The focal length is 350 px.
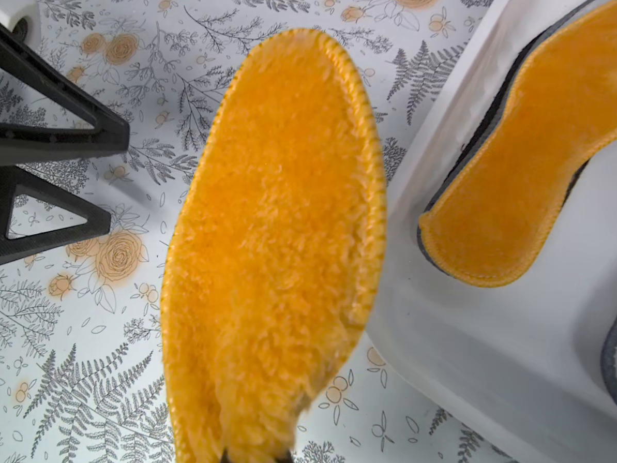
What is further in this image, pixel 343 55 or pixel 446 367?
pixel 446 367

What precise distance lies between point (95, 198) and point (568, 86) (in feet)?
1.184

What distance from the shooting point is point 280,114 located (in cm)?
11.0

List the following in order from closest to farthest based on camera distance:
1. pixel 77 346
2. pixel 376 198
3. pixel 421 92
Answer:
pixel 376 198
pixel 77 346
pixel 421 92

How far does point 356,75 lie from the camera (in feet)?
0.343

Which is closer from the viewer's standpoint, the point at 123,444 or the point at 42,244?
the point at 42,244

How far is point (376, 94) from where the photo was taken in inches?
11.98

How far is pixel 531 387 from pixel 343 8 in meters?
0.316

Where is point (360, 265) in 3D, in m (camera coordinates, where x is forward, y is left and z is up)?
(0.083, -0.011, -0.008)

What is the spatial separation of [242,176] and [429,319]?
0.564 ft

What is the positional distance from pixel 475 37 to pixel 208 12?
26.2cm

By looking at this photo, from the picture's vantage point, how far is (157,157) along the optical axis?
0.982 ft

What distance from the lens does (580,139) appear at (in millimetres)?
247

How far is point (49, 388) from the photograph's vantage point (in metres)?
0.230

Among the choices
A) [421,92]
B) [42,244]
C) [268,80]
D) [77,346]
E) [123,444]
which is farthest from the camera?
[421,92]

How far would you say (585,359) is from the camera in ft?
0.728

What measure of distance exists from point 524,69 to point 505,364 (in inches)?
7.29

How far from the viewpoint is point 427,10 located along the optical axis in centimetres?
33.2

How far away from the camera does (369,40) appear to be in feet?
1.069

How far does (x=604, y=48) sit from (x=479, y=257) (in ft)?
0.532

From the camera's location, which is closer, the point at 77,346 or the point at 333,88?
the point at 333,88

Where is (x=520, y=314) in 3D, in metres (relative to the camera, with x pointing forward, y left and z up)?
(0.232, -0.125, -0.048)

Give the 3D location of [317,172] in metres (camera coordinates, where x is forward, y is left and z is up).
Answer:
(0.098, -0.002, 0.015)
